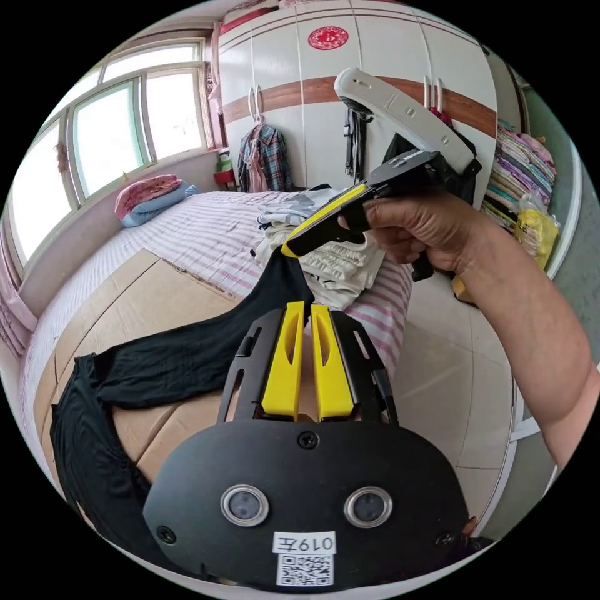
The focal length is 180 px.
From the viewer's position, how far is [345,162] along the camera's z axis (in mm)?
1390

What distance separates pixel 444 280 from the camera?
1.516m

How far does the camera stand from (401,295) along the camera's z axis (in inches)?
18.29

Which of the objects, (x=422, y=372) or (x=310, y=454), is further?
(x=422, y=372)

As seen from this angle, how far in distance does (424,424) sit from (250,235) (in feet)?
4.861

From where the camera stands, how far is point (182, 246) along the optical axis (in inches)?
31.38

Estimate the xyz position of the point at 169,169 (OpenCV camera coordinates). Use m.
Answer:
(-1.750, -1.753, 1.476)

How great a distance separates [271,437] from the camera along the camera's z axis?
0.047m

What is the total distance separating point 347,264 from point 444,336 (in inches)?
53.25

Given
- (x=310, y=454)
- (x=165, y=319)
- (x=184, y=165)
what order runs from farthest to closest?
1. (x=184, y=165)
2. (x=165, y=319)
3. (x=310, y=454)

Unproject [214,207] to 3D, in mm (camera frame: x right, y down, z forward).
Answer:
(-696, -754, 1152)

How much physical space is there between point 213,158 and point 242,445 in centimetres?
323.5

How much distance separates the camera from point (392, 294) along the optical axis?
1.554 ft

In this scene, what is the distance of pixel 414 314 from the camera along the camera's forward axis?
130.4 centimetres

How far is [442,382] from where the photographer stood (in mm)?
962

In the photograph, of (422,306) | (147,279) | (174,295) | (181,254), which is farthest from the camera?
(422,306)

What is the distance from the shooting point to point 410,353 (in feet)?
3.685

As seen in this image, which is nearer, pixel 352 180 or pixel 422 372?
pixel 422 372

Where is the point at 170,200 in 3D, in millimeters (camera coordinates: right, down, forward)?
(-1346, -1039, 1290)

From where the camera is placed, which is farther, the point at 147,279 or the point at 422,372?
the point at 422,372

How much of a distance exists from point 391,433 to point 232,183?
300.6 cm

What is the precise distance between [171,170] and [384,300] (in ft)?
9.253

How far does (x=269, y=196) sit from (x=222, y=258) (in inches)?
29.70
